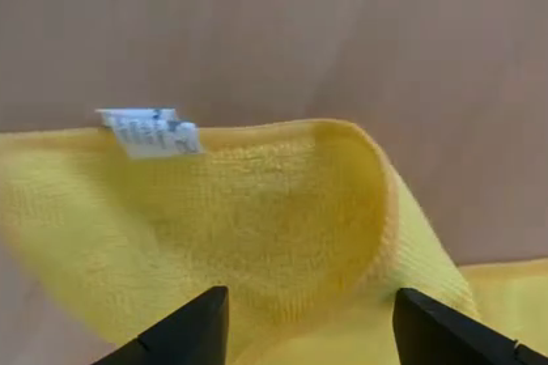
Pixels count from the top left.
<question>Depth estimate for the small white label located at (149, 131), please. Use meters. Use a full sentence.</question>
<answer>The depth of the small white label located at (149, 131) is 0.112 meters.</answer>
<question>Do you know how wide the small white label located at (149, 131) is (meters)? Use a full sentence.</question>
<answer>The physical width of the small white label located at (149, 131) comes out to 0.013 meters.</answer>
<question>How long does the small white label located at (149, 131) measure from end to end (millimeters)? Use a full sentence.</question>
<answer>The length of the small white label located at (149, 131) is about 22 millimeters.</answer>
